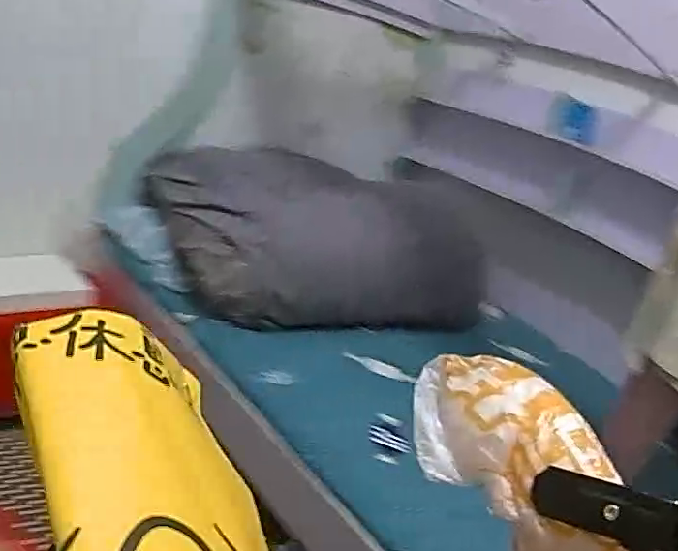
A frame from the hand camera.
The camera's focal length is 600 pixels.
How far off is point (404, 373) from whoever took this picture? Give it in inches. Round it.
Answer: Approx. 53 inches
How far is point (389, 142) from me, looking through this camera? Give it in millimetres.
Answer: Approx. 2277 millimetres
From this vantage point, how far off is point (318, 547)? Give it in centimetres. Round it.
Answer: Approx. 90 centimetres
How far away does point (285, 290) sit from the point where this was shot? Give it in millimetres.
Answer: Approx. 1318 millimetres
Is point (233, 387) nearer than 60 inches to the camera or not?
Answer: Yes
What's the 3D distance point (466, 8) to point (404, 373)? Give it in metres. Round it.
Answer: Approx. 1.17 metres
